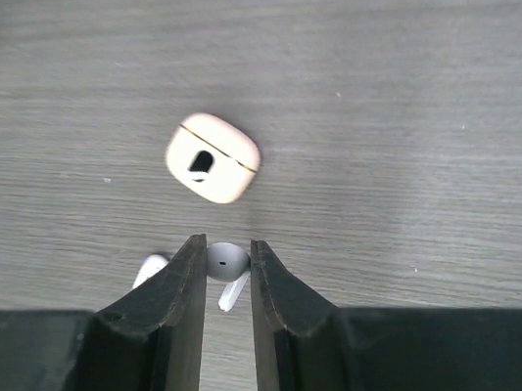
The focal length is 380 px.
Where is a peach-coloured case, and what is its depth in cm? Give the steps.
Position in the image: (220, 181)
Opposite edges: (174, 133), (250, 182)
Size in pixels = √((250 − 174)² + (182 − 133)²) = 90 px
Actual size ≈ 5.3 cm
Depth = focal length × actual size ÷ size in pixels = 380 × 5.3 ÷ 90 = 22.4 cm
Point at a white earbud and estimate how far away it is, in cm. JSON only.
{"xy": [227, 259], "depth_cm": 14.8}
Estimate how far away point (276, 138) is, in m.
0.232
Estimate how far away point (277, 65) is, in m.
0.230
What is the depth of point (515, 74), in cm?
20.2
